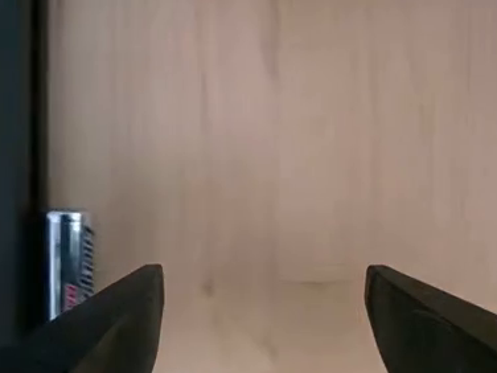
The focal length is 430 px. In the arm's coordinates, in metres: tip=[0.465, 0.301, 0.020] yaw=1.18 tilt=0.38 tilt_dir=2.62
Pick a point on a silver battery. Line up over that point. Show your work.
Silver battery: at (68, 222)
Where the gripper would land: (267, 275)
Offset right in the picture ≈ -0.054 m
Offset up in the picture ≈ 0.016 m
Picture right, in the arm's axes = (cos(yaw), sin(yaw)) = (cos(1.18), sin(1.18)) = (0.381, 0.925)
Picture up, in the arm's axes = (-sin(yaw), cos(yaw)) = (-0.925, 0.381)
Move = offset right × picture right + offset up × picture up = -0.054 × (0.381, 0.925) + 0.016 × (-0.925, 0.381) = (-0.035, -0.044) m
Goal = tip + move = (0.465, 0.301) + (-0.035, -0.044) = (0.430, 0.257) m
Distance to move = √((-0.035)² + (-0.044)²) = 0.056 m
Lined up already (within 0.02 m)? 0.056 ≥ 0.02, so no
